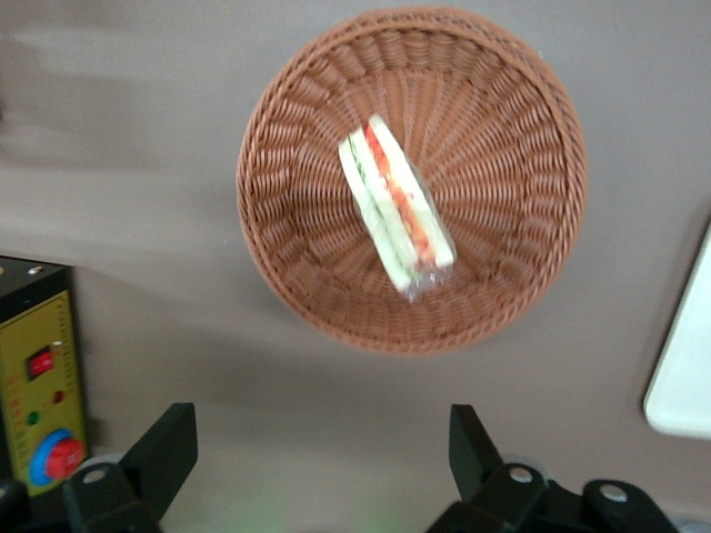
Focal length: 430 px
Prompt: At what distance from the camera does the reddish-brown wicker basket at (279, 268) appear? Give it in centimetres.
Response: Roughly 40.2 cm.

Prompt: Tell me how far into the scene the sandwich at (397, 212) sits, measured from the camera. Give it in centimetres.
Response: That's 32.4 cm.

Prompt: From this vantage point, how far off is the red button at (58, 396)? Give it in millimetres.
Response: Estimated at 465 mm.

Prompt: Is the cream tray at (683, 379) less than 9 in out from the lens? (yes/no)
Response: no

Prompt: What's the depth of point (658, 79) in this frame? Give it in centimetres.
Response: About 37.0 cm from the camera.

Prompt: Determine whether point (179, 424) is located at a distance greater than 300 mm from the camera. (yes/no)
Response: no

